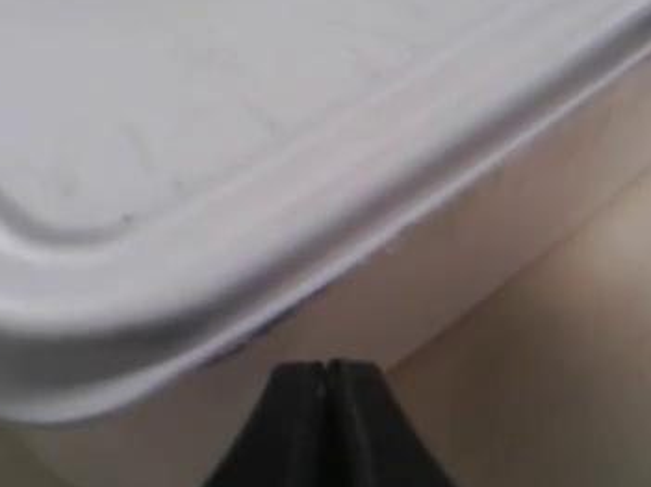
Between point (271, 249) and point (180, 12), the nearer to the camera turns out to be point (271, 249).
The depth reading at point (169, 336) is 0.10 m.
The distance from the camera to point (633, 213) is 0.18 m.
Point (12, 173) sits 0.10 m from the camera.
